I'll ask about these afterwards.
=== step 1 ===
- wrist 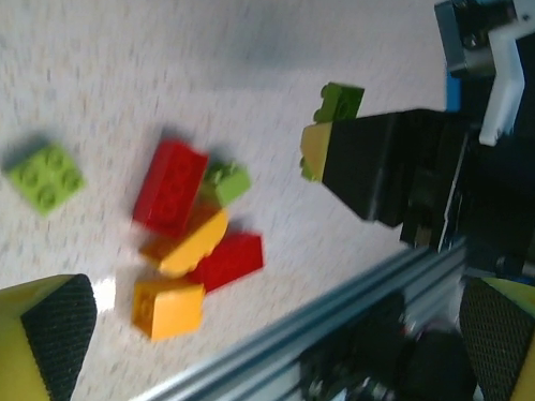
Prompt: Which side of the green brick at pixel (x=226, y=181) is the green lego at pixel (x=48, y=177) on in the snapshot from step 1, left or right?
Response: left

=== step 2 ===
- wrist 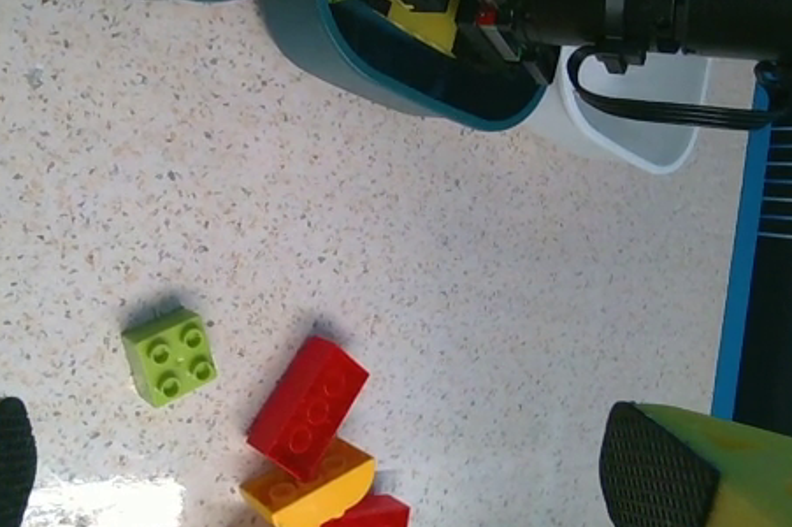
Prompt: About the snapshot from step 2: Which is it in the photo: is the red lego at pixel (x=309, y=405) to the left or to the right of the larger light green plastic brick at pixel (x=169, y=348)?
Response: right

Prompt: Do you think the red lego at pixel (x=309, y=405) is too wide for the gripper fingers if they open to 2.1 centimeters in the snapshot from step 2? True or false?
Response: true

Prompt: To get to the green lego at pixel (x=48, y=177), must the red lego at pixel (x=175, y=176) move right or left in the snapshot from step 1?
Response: left

